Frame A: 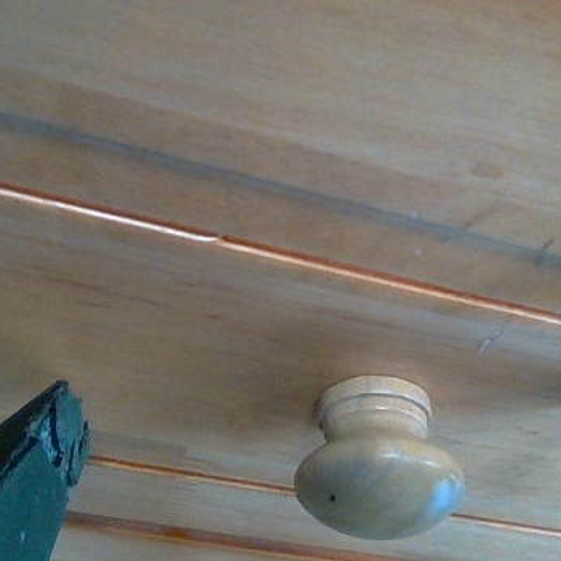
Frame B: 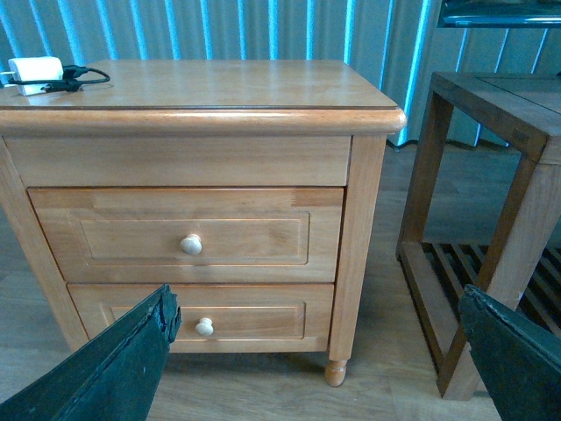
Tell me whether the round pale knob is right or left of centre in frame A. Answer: Right
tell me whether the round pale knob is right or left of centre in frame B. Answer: Left
